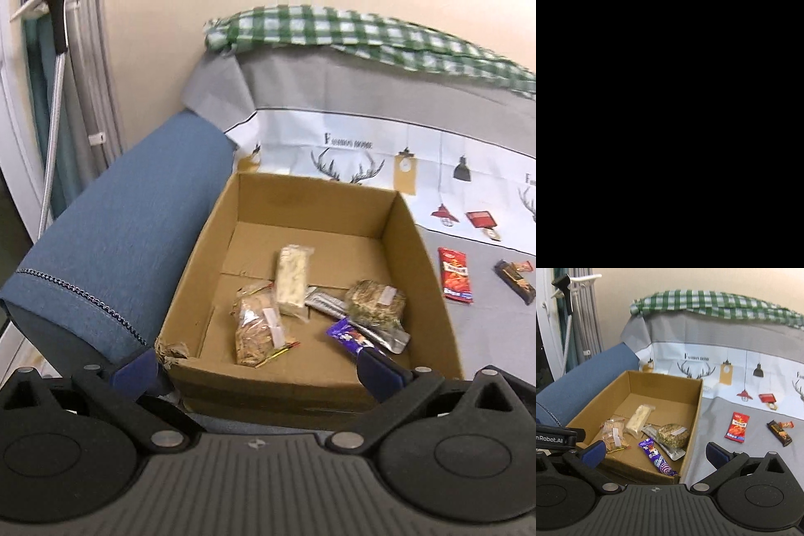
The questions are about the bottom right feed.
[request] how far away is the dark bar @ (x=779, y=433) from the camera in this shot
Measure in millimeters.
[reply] It's about 429 mm away.
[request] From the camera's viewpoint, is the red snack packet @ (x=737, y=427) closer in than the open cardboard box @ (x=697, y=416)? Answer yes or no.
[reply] no
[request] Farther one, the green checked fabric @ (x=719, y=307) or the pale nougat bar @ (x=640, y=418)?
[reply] The green checked fabric is deeper.
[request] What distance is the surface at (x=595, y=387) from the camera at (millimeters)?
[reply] It's roughly 455 mm from the lens.
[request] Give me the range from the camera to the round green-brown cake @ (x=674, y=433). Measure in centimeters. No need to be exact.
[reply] Roughly 39 cm from the viewpoint.
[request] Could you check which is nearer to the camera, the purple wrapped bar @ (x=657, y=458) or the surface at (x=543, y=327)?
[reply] Going with the purple wrapped bar @ (x=657, y=458).
